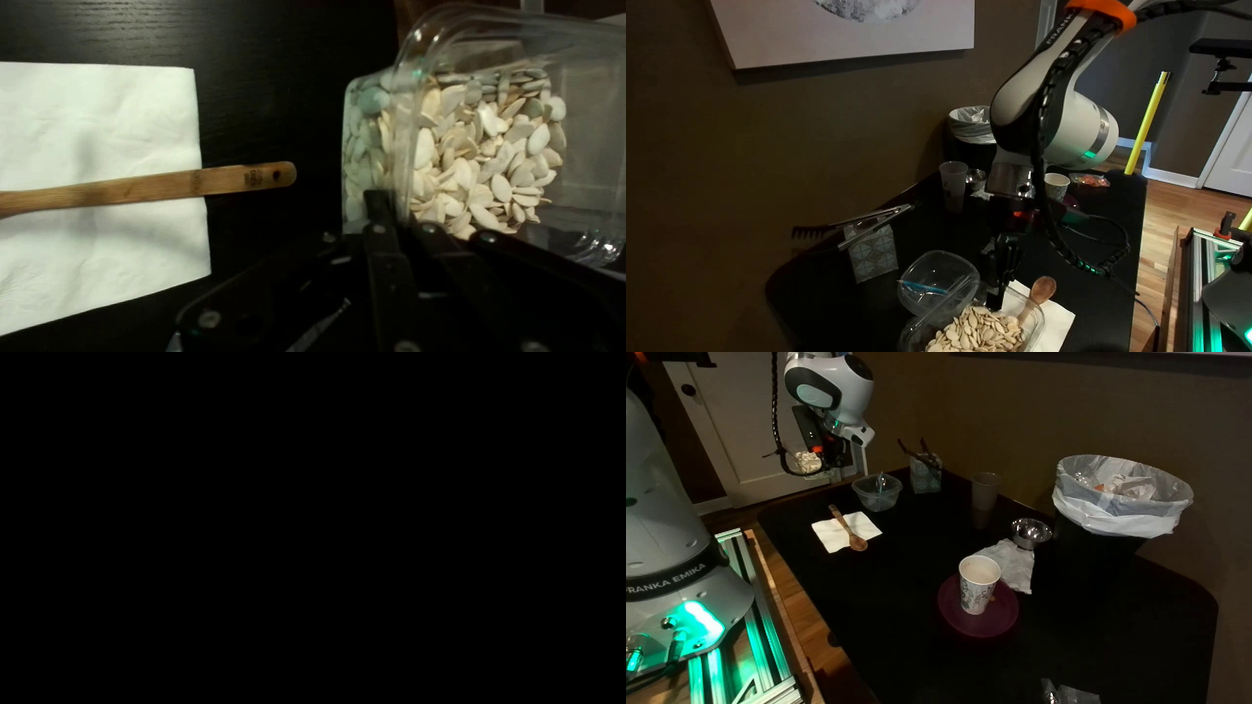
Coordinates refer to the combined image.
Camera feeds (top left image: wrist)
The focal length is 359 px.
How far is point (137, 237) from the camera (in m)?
0.259
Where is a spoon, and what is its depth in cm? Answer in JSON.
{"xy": [220, 184], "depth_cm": 28.4}
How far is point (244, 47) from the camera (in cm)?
29.0
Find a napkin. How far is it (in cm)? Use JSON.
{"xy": [103, 132], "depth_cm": 24.1}
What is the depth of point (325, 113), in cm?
33.6
